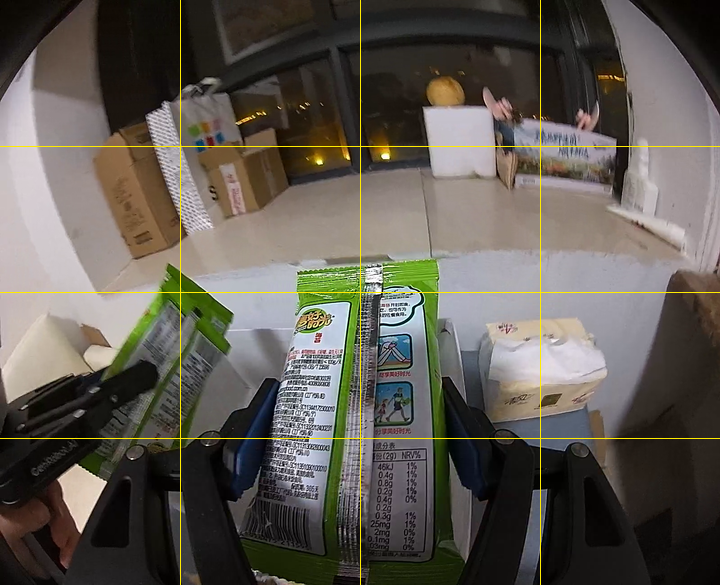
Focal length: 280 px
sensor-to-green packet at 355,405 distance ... 4 in.
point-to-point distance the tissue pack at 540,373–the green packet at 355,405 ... 8 in.
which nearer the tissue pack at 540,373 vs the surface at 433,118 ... The tissue pack at 540,373.
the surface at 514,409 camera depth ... 9 in.
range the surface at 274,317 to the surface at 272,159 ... 21 in.
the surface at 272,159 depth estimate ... 28 in.
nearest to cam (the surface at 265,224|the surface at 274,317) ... The surface at 274,317.
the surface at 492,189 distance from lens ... 19 in.
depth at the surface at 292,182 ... 32 in.
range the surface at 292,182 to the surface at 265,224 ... 14 in.
